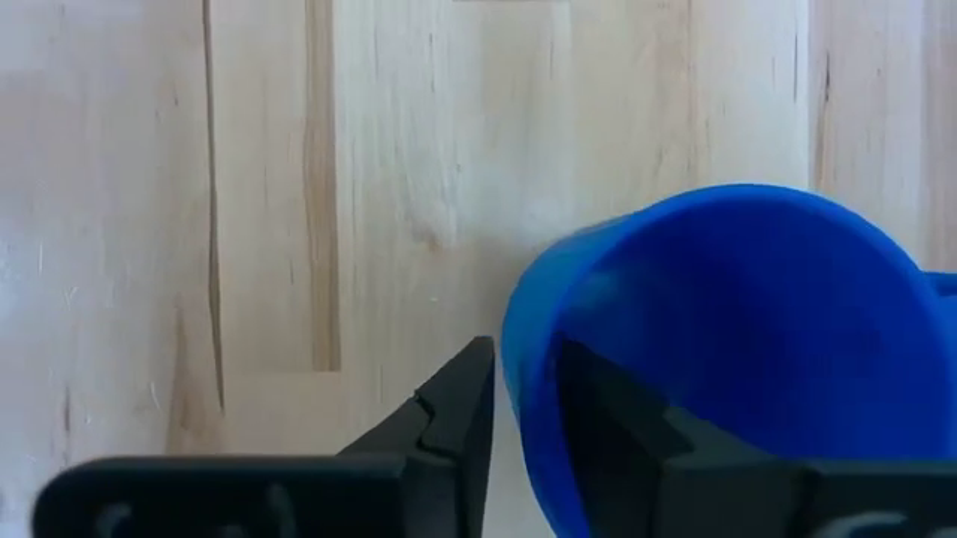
**From where the fingers are now, what move reaches the blue mug? Give all three directions. (in cm) A rough figure will do.**
right 7 centimetres, up 0 centimetres, forward 4 centimetres

